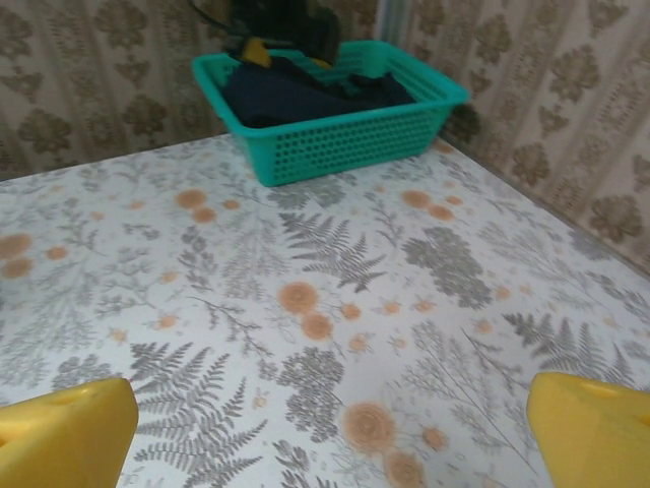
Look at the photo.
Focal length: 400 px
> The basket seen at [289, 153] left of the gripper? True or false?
true
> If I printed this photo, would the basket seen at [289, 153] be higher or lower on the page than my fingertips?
higher
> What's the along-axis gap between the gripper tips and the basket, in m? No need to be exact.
0.43m
